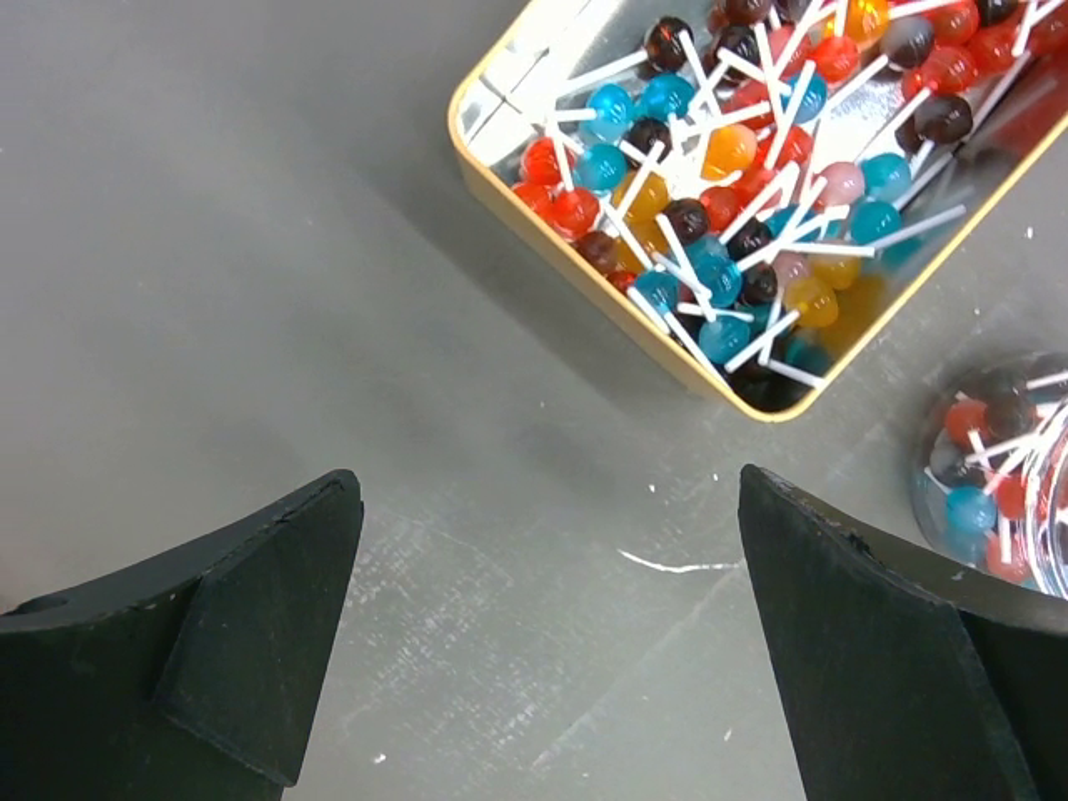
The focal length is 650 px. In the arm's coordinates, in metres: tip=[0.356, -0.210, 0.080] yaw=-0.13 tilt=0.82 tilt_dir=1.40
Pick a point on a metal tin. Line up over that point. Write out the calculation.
Metal tin: pixel (558, 40)
Going straight down, the gripper lands at: (541, 450)
Error right in the image ≈ 0.006 m
Error up in the image ≈ 0.125 m
Image right, in the arm's axes = (cos(yaw), sin(yaw)) = (cos(-0.13), sin(-0.13)) = (0.992, -0.130)
Image up, in the arm's axes = (-sin(yaw), cos(yaw)) = (0.130, 0.992)
Move = error right × image right + error up × image up = 0.006 × (0.992, -0.130) + 0.125 × (0.130, 0.992) = (0.022, 0.123) m
Goal = tip + move = (0.356, -0.210) + (0.022, 0.123) = (0.378, -0.087) m
Distance to move = √(0.022² + 0.123²) = 0.125 m
Lined up already (within 0.02 m)? 0.125 ≥ 0.02, so no
